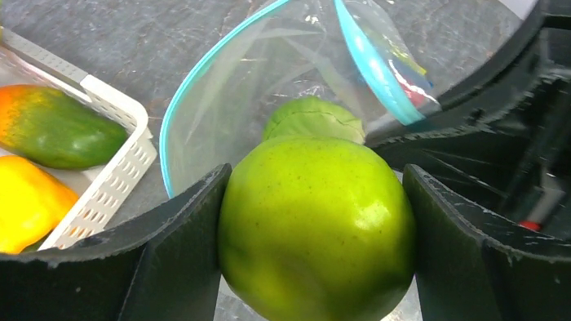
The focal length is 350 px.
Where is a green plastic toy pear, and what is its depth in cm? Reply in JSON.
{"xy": [316, 236], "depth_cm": 9.9}
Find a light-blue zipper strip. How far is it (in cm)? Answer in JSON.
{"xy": [366, 55], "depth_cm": 17.1}
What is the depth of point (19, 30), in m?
0.37
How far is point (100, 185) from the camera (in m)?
0.26
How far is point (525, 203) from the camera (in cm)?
14.6
